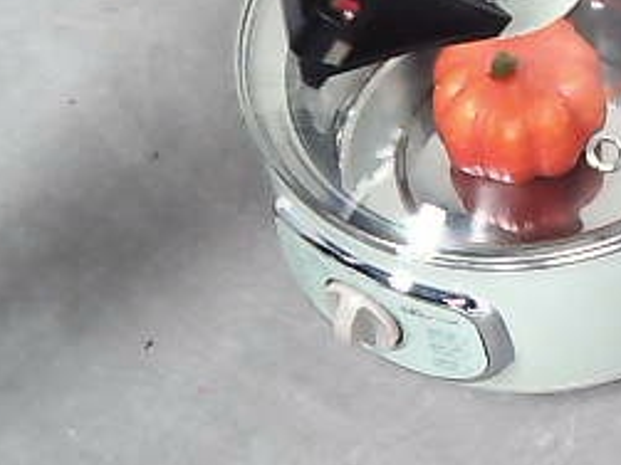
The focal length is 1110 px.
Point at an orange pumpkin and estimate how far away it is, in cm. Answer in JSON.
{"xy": [520, 102], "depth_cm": 48.2}
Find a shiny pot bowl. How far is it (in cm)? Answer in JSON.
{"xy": [552, 283], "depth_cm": 42.5}
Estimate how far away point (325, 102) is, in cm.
53.7
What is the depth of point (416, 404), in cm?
54.6
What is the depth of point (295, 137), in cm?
47.5
